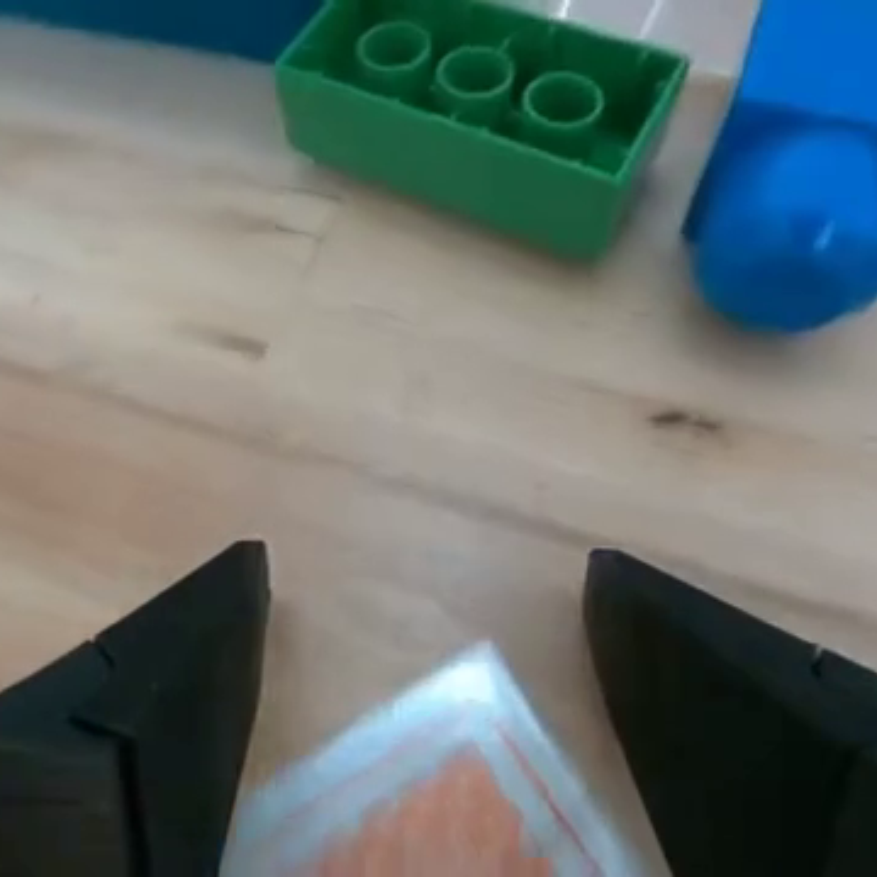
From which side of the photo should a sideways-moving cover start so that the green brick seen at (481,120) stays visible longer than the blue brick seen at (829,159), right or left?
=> Right
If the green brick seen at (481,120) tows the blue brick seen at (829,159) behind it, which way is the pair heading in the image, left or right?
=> Left
